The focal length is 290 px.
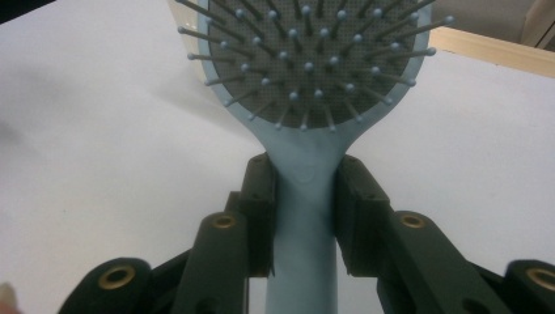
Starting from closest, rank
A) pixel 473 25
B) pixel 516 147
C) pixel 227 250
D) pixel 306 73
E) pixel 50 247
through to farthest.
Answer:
pixel 227 250 < pixel 306 73 < pixel 50 247 < pixel 516 147 < pixel 473 25

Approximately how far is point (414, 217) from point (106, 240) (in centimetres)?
20.8

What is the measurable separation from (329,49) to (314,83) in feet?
0.033

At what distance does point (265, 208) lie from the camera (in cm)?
7.4

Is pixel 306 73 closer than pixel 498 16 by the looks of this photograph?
Yes

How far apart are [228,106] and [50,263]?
7.72 inches

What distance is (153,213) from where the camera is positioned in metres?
0.213

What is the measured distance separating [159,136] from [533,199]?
305 mm

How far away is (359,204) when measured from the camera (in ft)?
0.242

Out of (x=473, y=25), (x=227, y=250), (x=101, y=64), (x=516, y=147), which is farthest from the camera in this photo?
(x=473, y=25)

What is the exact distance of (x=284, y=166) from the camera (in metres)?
0.090

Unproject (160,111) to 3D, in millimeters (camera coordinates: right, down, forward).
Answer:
(-116, -45, 282)

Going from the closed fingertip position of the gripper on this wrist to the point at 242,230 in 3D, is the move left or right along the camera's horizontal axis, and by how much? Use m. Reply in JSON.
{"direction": "left", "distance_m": 0.017}

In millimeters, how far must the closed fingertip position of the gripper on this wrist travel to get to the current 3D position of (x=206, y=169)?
141

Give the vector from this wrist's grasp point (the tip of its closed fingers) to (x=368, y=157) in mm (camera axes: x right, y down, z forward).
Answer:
(67, -6, 123)

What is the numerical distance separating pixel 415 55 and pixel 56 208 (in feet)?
0.858

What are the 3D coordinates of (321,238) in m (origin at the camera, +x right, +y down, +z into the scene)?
(0.014, 0.026, 0.090)

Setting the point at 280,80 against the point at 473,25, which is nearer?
the point at 280,80

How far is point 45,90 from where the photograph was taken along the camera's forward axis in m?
0.311

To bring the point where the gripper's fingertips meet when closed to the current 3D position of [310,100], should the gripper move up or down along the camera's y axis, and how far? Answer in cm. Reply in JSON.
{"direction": "up", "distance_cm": 2.3}

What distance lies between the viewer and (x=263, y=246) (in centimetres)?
7.6

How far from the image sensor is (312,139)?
8.7 centimetres

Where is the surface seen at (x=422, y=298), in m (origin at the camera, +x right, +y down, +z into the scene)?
(0.026, 0.026, 0.051)

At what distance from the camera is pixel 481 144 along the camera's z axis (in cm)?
23.9

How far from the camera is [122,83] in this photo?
0.314 m

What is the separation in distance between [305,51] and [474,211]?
0.631ft
